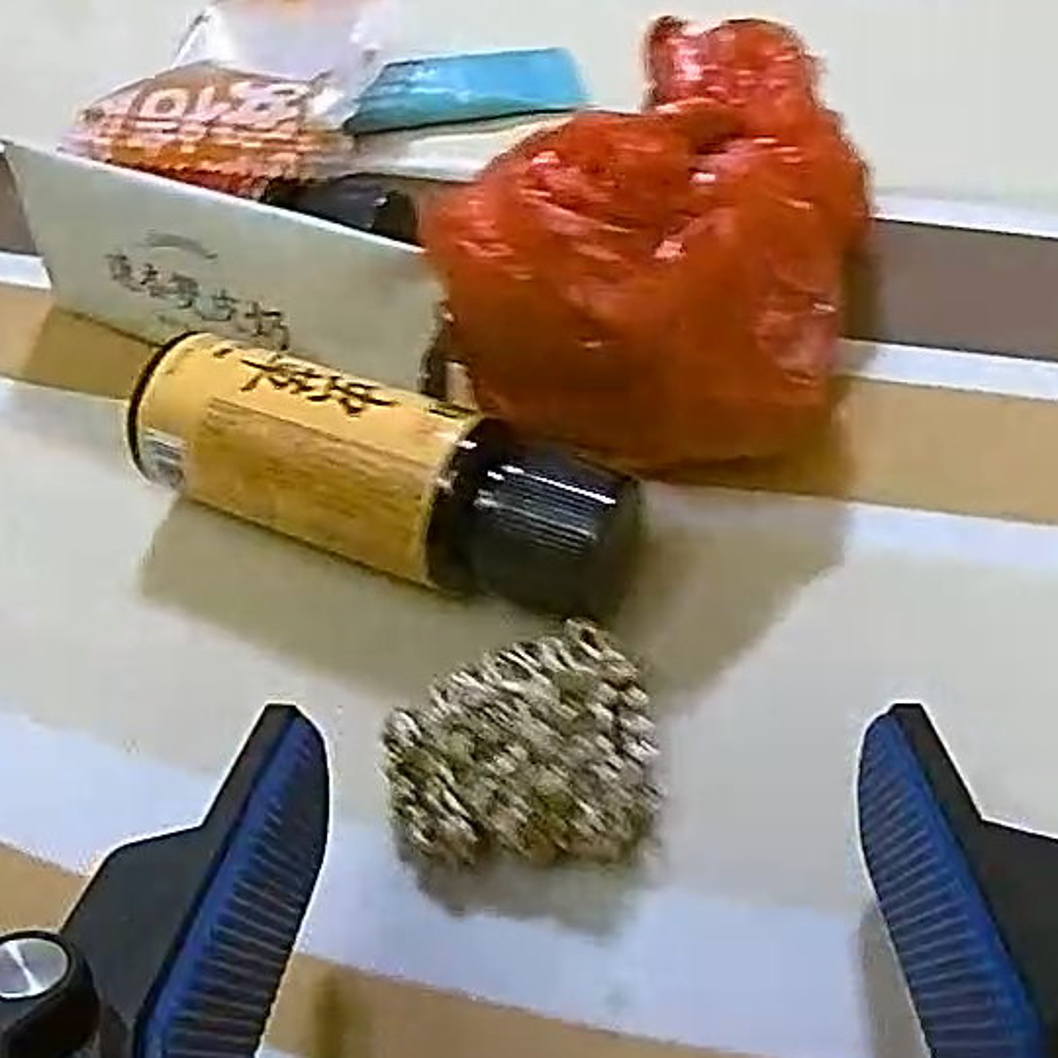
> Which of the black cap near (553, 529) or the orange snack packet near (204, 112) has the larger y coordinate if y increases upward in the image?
the orange snack packet
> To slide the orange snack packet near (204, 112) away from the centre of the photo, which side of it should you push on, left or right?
right
